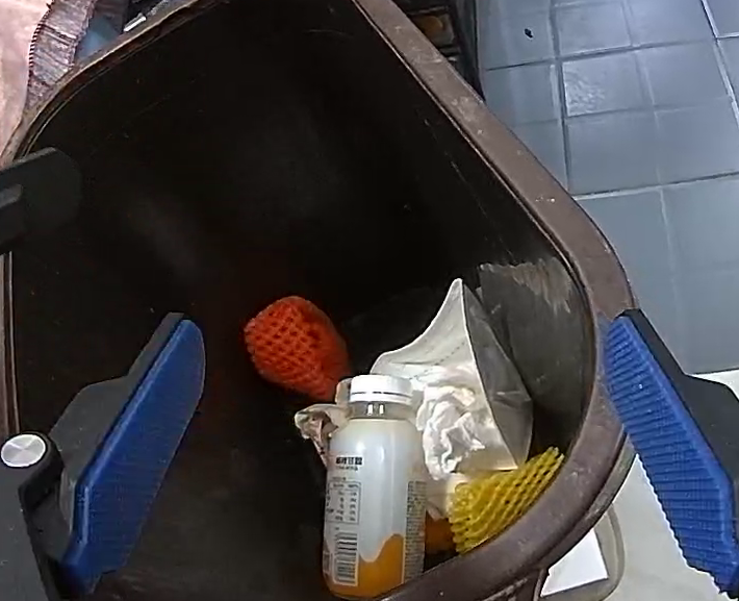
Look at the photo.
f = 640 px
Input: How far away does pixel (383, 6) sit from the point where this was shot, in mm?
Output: 239 mm
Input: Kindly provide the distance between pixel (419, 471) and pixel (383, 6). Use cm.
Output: 26.1 cm
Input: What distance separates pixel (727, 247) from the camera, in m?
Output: 0.786 m
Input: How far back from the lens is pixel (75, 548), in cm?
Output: 7.2 cm
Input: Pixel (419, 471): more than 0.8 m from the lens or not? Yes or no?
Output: no
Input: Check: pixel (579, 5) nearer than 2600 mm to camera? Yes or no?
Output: yes
